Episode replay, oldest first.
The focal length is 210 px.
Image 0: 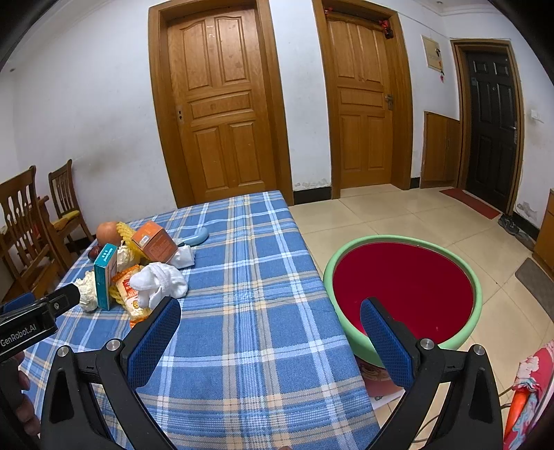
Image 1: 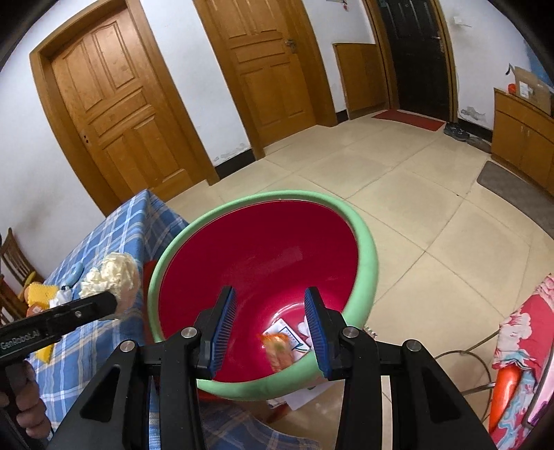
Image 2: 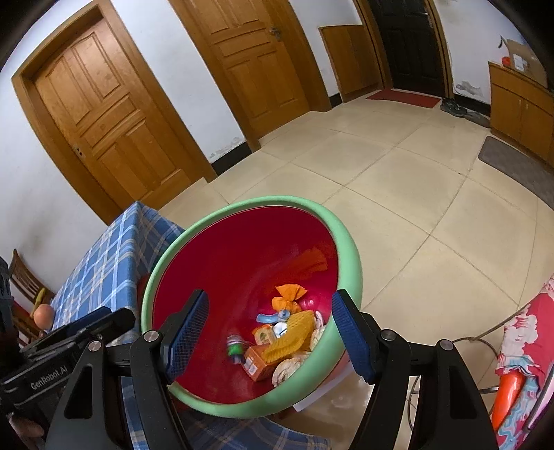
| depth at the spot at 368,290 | 0.6 m |
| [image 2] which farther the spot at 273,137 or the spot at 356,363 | the spot at 273,137 |
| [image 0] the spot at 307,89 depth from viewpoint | 1.3 m |
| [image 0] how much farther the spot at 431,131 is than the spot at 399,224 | 0.2 m |
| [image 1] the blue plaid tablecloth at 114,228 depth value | 0.3 m |
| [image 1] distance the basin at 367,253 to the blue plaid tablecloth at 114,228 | 0.4 m |
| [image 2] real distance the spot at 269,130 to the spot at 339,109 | 0.7 m |
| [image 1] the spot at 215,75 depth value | 1.2 m |
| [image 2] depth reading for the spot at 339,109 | 1.7 m |
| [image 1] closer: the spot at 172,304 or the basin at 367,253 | the basin at 367,253 |
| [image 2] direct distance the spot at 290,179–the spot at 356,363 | 1.2 m |
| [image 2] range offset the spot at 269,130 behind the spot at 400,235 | 1.1 m |
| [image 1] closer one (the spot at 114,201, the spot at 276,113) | the spot at 114,201 |
